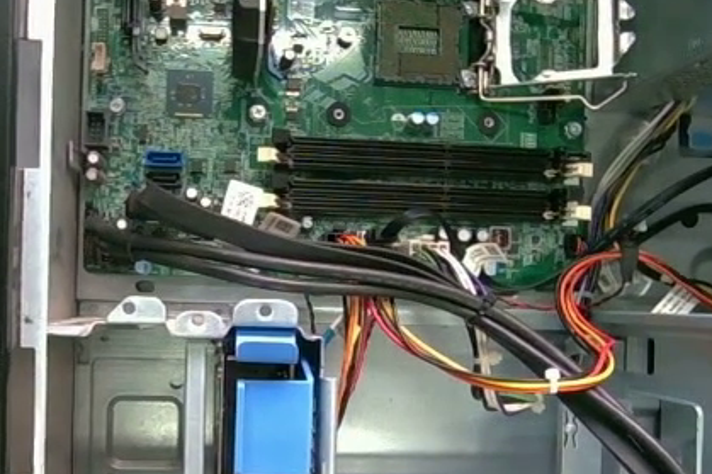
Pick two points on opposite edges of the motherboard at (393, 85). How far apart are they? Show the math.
Physical size: about 23.1 cm
Edges: (85, 78), (562, 89)
Size in the image = sqrt((562 - 85)^2 + (89 - 78)^2) = 477 px
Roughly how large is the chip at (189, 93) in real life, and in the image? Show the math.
Physical size: about 2.2 cm
Edges: (167, 93), (213, 93)
Size in the image = 213 - 167 = 46 px
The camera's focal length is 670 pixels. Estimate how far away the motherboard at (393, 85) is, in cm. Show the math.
Distance from the camera = focal length * physical size / size in the image = 670 * 23.1 / 477 = 32.4 cm
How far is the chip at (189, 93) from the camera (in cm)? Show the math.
Distance from the camera = focal length * physical size / size in the image = 670 * 2.2 / 46 = 32.0 cm
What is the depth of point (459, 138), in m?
0.33
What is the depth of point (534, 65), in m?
0.33
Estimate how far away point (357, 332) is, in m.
0.27
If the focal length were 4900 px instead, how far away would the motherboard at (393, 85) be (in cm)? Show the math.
Distance from the camera = focal length * physical size / size in the image = 4900 * 23.1 / 477 = 237.3 cm
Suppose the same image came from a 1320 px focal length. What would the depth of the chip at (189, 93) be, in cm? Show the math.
Distance from the camera = focal length * physical size / size in the image = 1320 * 2.2 / 46 = 63.1 cm
